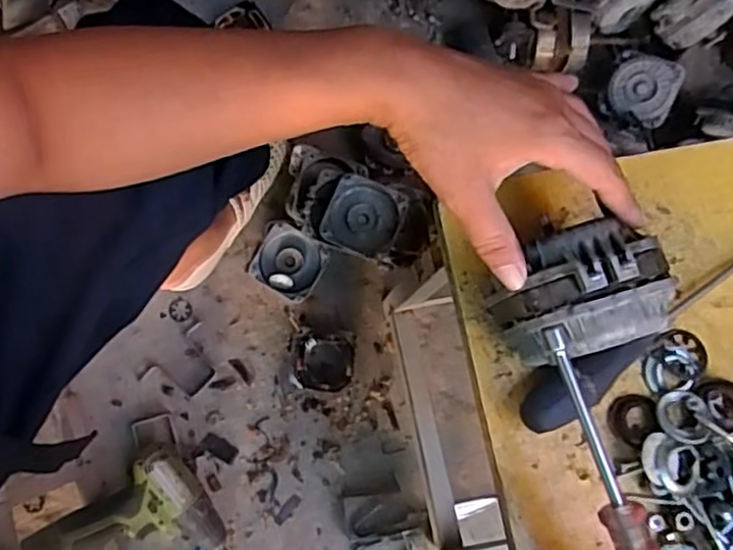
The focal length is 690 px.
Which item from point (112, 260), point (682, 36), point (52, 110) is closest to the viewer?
point (52, 110)

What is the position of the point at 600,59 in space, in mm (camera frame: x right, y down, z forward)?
(303, -282, 935)

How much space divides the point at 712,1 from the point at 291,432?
2.375 ft

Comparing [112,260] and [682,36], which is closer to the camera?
[112,260]

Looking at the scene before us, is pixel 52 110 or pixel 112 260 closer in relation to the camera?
pixel 52 110

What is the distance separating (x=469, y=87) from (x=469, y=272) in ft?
0.470

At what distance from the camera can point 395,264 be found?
85.0 cm

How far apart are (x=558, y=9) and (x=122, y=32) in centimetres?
69.5

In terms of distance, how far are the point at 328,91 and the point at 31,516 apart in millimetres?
689

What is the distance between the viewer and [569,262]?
0.375 metres

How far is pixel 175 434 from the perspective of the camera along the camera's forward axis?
81.8cm

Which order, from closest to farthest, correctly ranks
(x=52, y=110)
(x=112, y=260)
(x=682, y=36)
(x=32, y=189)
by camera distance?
(x=52, y=110)
(x=32, y=189)
(x=112, y=260)
(x=682, y=36)

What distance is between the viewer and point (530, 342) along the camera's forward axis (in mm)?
398

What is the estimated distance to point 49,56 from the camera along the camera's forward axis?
0.325 metres

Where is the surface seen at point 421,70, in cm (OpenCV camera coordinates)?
(2.6, -10.0, 34.2)

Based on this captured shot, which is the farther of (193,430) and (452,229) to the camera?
(193,430)

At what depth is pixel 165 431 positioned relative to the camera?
81.5 centimetres

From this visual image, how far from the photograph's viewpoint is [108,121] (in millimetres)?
337

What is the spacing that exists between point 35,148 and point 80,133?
0.025 meters

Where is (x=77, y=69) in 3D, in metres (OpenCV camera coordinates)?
(-0.143, -0.102, 0.327)

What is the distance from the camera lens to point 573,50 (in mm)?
897

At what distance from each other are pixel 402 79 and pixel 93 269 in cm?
23.3

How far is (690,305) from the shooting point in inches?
18.23
